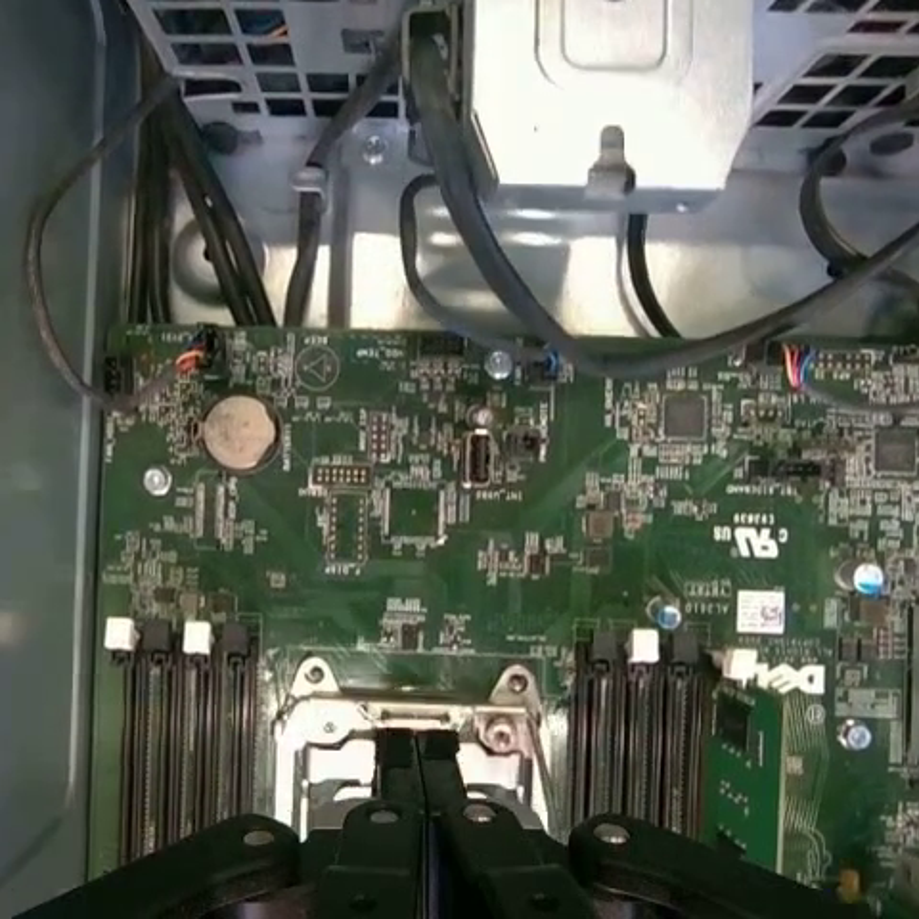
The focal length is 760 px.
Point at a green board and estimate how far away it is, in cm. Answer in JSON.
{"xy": [441, 521], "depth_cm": 21.1}
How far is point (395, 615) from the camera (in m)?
0.210
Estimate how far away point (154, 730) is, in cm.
21.0
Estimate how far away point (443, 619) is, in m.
0.210
